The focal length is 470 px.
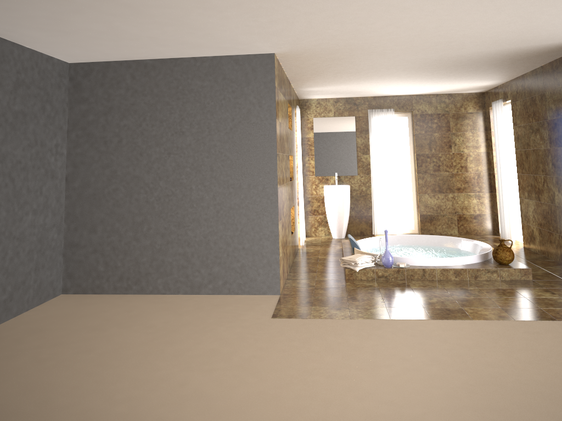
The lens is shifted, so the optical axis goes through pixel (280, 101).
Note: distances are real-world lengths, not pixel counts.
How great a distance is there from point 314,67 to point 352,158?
3.18 metres

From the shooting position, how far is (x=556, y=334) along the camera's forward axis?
3553mm

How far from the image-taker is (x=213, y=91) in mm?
5124

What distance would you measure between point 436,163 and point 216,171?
490cm

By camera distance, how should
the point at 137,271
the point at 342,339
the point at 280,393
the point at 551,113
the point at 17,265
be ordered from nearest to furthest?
the point at 280,393 < the point at 342,339 < the point at 17,265 < the point at 137,271 < the point at 551,113

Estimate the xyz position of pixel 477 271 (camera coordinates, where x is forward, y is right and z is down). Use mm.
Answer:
(5190, 2153, 1857)

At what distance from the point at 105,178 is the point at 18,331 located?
1648mm

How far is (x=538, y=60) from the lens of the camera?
5856 millimetres

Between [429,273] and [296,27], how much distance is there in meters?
3.16

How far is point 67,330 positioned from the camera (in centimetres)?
391

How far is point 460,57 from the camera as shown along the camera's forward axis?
18.3ft

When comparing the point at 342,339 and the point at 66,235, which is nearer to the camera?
the point at 342,339

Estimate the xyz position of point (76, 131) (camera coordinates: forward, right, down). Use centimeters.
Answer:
(523, -226, 33)

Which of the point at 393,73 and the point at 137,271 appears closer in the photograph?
the point at 137,271

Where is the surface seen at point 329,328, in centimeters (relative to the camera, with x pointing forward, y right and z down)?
(380, 39, 182)

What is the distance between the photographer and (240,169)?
4986mm

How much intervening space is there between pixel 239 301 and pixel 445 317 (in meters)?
1.90

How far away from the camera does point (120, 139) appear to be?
5169 millimetres

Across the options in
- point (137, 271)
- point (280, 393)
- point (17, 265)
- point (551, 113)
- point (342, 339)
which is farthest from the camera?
point (551, 113)

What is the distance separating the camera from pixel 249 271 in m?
4.84

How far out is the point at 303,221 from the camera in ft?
25.2

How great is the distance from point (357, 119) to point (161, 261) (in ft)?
15.7

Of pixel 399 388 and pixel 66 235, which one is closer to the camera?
pixel 399 388
